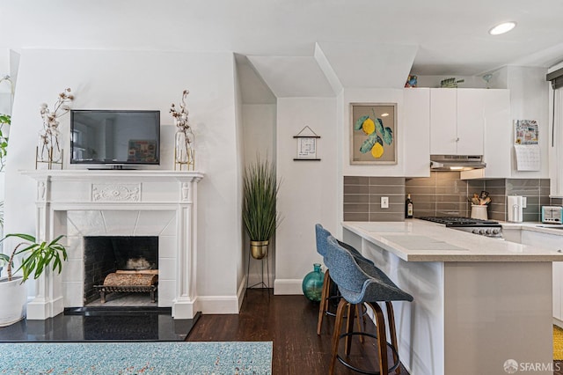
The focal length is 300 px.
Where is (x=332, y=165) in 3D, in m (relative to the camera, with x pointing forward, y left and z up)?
(3.48, -0.60, 0.25)

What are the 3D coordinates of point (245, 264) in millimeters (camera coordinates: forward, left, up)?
(3572, 428, -924)

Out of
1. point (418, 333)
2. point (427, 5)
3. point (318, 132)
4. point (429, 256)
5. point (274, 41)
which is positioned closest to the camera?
point (429, 256)

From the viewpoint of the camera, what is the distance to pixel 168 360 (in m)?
2.07

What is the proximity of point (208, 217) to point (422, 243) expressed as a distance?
192 centimetres

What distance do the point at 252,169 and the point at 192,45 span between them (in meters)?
1.44

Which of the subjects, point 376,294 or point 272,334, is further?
point 272,334

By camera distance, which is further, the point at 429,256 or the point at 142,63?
the point at 142,63

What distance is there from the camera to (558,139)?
10.1 ft

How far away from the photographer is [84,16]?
2359mm

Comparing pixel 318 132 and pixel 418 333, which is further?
pixel 318 132

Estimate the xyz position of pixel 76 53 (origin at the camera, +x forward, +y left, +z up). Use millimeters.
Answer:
(2908, 2008, 1311)

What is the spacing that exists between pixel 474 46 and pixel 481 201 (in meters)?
1.67

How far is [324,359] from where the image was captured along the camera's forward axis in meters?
2.09

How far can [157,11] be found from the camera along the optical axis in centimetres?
229

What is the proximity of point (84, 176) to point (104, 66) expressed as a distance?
3.65 feet

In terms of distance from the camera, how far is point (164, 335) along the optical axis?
2.39 meters

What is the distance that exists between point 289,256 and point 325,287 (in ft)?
3.42

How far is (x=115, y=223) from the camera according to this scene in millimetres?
2844

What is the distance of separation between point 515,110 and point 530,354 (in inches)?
105

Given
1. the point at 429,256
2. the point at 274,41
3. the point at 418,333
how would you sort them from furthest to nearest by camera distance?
the point at 274,41 > the point at 418,333 > the point at 429,256

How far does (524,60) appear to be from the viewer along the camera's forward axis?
3.07m

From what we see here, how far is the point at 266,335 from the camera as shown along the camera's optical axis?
95.9 inches
